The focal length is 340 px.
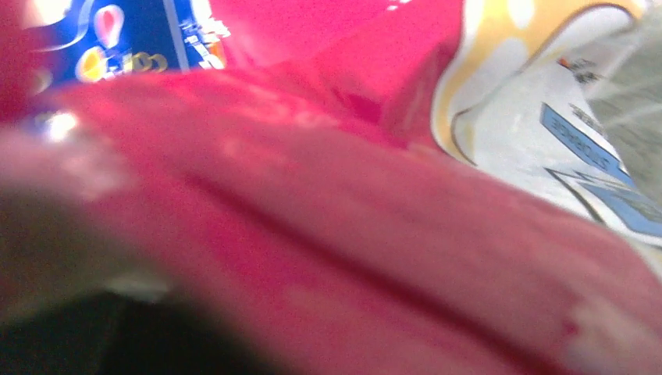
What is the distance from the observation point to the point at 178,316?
43 millimetres

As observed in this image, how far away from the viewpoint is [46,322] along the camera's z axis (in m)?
0.03

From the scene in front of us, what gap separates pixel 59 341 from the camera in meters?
0.03

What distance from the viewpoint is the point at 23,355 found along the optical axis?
0.097 feet

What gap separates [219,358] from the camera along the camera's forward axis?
0.06 meters

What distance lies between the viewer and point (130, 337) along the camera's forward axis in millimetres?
33

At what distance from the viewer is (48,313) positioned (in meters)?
0.03
